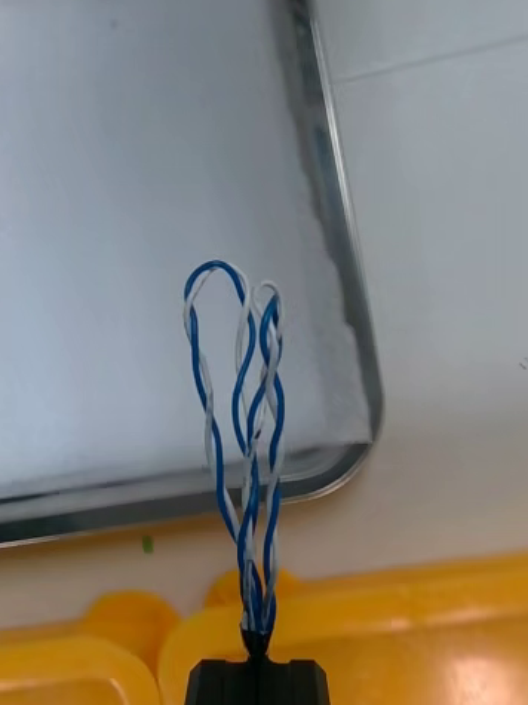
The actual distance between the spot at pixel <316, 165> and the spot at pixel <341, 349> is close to 9 centimetres.
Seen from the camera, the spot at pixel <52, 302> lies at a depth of 27 centimetres.
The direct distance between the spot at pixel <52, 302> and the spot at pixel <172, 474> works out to 10 centimetres.
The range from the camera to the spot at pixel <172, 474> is 25 centimetres.
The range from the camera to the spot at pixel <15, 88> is 28 centimetres.
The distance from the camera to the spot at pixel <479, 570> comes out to 19 centimetres.
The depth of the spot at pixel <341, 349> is 25 centimetres.
